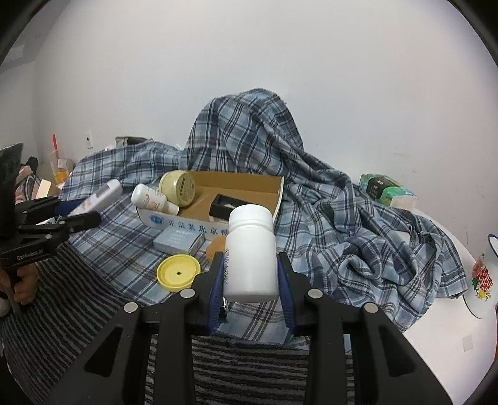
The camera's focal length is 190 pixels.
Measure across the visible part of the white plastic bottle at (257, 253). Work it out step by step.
True span ≈ 3.0 cm
Opposite edges: (225, 253), (276, 253)
Span in pixels = 276 − 225 = 51 px
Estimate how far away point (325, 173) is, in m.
0.368
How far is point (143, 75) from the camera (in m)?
0.511
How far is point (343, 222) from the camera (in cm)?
29.2
